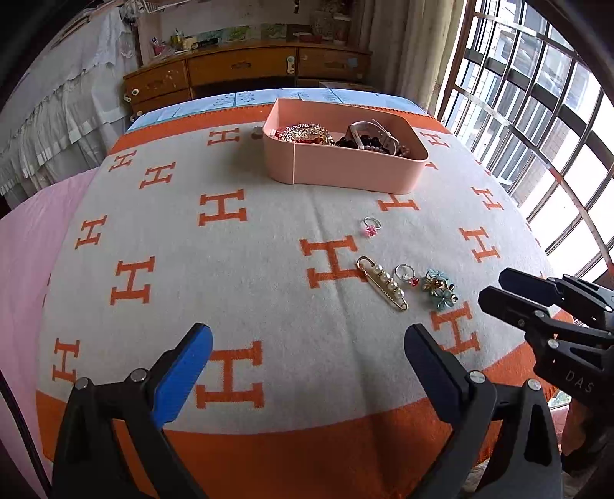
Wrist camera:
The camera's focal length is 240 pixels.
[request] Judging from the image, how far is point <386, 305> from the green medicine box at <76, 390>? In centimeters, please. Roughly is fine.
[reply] not visible
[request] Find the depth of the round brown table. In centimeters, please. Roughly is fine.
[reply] not visible
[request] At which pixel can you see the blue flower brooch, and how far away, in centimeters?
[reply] <439, 289>, 16 cm
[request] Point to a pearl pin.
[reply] <384, 282>
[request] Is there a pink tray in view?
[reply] yes
